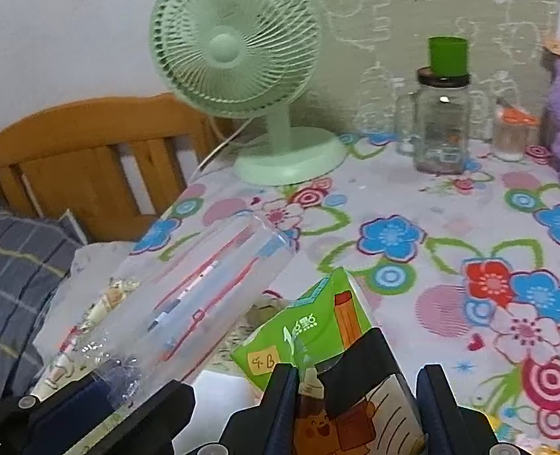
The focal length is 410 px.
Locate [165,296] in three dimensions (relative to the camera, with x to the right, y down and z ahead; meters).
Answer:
(-0.045, 0.026, 0.153)

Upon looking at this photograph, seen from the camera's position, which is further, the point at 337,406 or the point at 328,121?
the point at 328,121

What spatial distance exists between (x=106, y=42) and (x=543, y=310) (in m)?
0.863

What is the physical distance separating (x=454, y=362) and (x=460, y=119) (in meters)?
0.325

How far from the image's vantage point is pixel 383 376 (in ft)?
0.342

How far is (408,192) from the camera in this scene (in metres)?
0.504

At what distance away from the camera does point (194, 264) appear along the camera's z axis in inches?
6.51

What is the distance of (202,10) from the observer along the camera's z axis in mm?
417

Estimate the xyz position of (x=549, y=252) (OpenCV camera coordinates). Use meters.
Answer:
(0.284, 0.021, 0.368)

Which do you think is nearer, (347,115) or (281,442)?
(281,442)

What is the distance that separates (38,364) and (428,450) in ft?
2.990

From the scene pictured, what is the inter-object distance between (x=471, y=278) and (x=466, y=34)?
40.0cm

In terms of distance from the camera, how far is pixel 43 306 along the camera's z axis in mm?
788

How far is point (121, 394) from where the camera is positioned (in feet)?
0.423

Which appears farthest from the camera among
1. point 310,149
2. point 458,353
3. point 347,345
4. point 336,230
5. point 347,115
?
point 347,115

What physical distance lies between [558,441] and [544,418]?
2.2 centimetres

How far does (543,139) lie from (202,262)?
0.631 meters

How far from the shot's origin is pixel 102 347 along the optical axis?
0.136 m

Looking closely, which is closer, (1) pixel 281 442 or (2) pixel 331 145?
(1) pixel 281 442

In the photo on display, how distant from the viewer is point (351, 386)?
0.108m

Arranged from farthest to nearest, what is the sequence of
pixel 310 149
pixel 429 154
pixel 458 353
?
pixel 310 149 → pixel 429 154 → pixel 458 353

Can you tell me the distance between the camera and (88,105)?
79.0cm

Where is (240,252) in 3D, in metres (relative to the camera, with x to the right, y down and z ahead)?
(-0.017, 0.010, 0.172)
